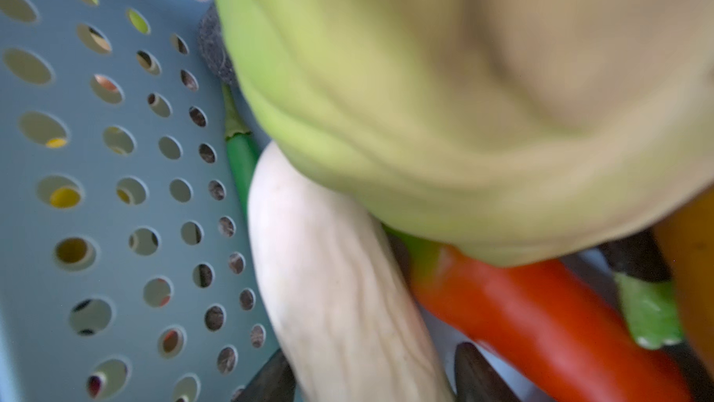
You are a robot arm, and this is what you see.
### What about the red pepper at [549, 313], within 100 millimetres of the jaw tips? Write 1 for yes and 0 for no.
1

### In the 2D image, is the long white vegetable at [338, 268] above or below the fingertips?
above

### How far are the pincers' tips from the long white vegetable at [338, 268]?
41 millimetres

